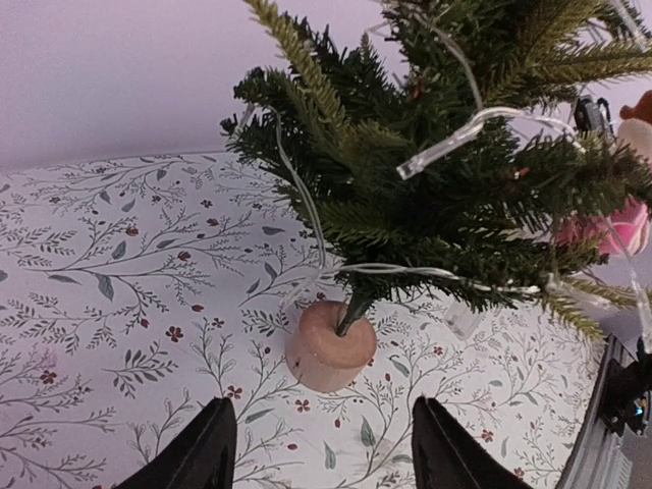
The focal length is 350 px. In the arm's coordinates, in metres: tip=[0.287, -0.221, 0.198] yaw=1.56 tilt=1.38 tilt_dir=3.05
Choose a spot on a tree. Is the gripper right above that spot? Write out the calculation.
Tree: pixel (318, 102)
Going straight down, the gripper lands: below the picture
Error right in the picture ≈ -0.023 m
Error up in the picture ≈ 0.101 m
Picture right, in the arm's axes = (cos(yaw), sin(yaw)) = (cos(1.56), sin(1.56)) = (0.011, 1.000)
Picture up, in the arm's axes = (-sin(yaw), cos(yaw)) = (-1.000, 0.011)
Move = error right × picture right + error up × picture up = -0.023 × (0.011, 1.000) + 0.101 × (-1.000, 0.011) = (-0.101, -0.022) m
Goal = tip + move = (0.287, -0.221) + (-0.101, -0.022) = (0.186, -0.243) m
Distance to move = √((-0.101)² + (-0.022)²) = 0.103 m
Lined up (within 0.02 m)? 0.103 ≥ 0.02, so no
